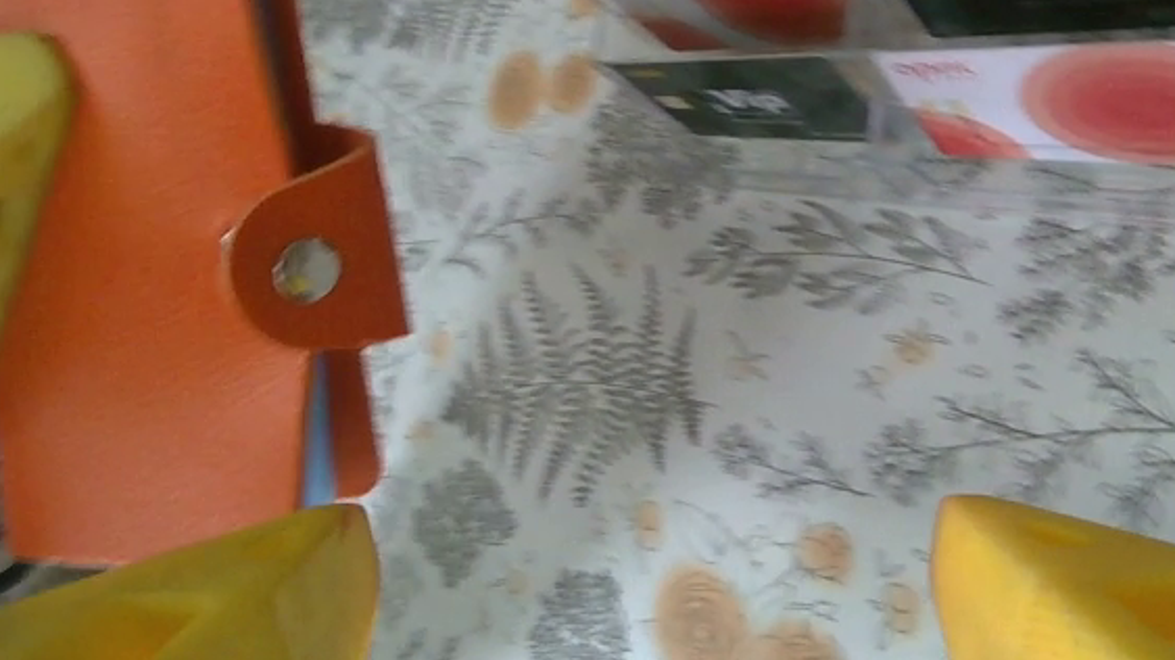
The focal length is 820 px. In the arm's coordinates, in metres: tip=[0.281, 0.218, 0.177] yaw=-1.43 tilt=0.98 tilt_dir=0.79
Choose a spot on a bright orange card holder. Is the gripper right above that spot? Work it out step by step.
Bright orange card holder: at (153, 360)
Where the gripper would land: (1072, 489)
Error right in the picture ≈ -0.086 m
Error up in the picture ≈ 0.026 m
Picture right, in the arm's axes = (cos(yaw), sin(yaw)) = (cos(-1.43), sin(-1.43)) = (0.140, -0.990)
Picture up, in the arm's axes = (-sin(yaw), cos(yaw)) = (0.990, 0.140)
Move = error right × picture right + error up × picture up = -0.086 × (0.140, -0.990) + 0.026 × (0.990, 0.140) = (0.014, 0.089) m
New position = tip + move = (0.281, 0.218) + (0.014, 0.089) = (0.295, 0.307) m
Length of the move = √(0.014² + 0.089²) = 0.090 m
Lined up (within 0.02 m)? 0.090 ≥ 0.02, so no
